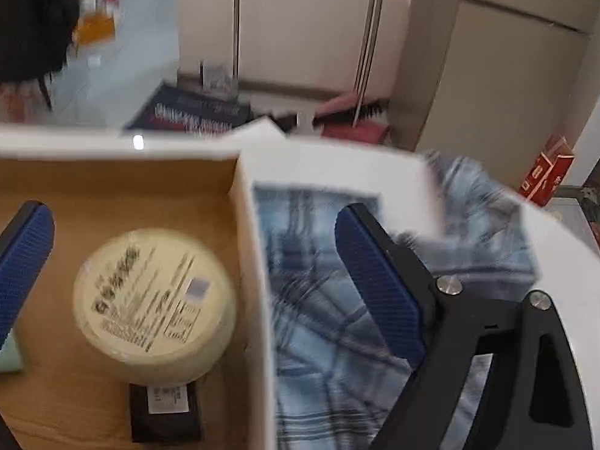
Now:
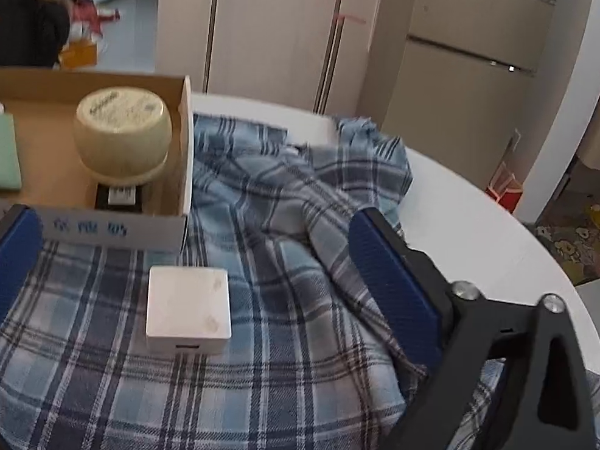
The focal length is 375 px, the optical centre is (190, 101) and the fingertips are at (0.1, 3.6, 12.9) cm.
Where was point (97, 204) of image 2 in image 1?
[133, 425]
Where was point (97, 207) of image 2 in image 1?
[135, 437]
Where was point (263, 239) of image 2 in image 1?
[365, 418]
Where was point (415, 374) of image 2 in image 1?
out of view
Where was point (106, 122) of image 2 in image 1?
[127, 335]
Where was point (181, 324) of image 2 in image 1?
out of view
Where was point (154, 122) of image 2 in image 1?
[210, 332]
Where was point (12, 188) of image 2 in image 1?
[9, 370]
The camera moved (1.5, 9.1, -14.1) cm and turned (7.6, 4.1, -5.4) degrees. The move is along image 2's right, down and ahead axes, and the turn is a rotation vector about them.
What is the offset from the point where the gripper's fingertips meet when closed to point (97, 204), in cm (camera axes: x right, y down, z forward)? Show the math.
Same point in image 1: (133, 425)
Lens distortion: too large to triangulate
Depth by eye ≈ 24.9 cm
Right of the camera ≈ -6.5 cm
Down from the camera ≈ 7.2 cm
Offset = (right, down, depth) - fingertips = (-6.5, 7.2, 24.9) - (0.1, 3.6, 12.9) = (-6.6, 3.6, 12.0) cm
Between the fingers? no
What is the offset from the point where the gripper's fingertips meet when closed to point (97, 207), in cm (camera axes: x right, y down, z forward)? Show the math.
Same point in image 1: (135, 437)
Lens distortion: too large to triangulate
Depth by eye ≈ 24.7 cm
Right of the camera ≈ -6.5 cm
Down from the camera ≈ 7.4 cm
Offset = (right, down, depth) - fingertips = (-6.5, 7.4, 24.7) - (0.1, 3.6, 12.9) = (-6.6, 3.8, 11.8) cm
Between the fingers? no
